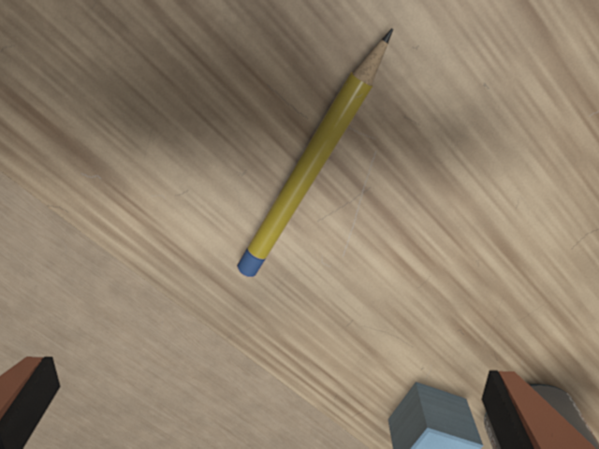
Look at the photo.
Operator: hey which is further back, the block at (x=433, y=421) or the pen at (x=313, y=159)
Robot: My answer is the block.
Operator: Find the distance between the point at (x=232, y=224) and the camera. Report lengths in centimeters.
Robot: The camera is 23.5 centimeters from the point at (x=232, y=224).
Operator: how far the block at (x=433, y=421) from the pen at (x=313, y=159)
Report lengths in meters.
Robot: Around 0.156 meters.
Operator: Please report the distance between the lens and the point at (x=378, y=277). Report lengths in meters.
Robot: Roughly 0.248 meters from the viewpoint.
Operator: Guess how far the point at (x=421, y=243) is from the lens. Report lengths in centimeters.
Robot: 23.8 centimeters, roughly.
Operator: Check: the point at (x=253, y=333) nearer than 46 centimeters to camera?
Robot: yes
